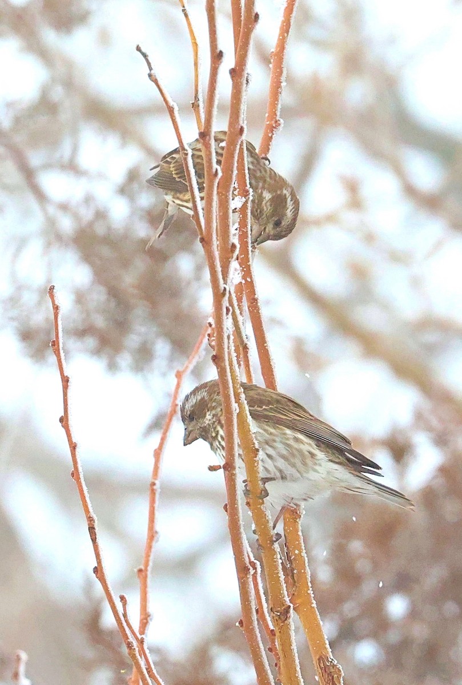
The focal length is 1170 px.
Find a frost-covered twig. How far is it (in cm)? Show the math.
Position in the image: (156, 486)
Endpoints: (140, 634), (205, 325)
Size in the image = sqrt((205 - 140)**2 + (634 - 325)**2) = 316 px
Actual size ~ 16.6 cm
Distance from the camera = focal length * actual size / size in the image = 1170 * 16.6 / 316 = 61.5 cm
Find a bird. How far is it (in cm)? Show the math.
Position in the image: (287, 447)
Endpoints: (184, 398), (413, 507)
Size in the image = sqrt((413 - 184)**2 + (507 - 398)**2) = 254 px
Actual size ~ 14.3 cm
Distance from the camera = focal length * actual size / size in the image = 1170 * 14.3 / 254 = 65.9 cm
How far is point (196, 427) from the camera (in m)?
0.693
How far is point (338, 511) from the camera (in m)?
0.862
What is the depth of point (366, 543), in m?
0.911
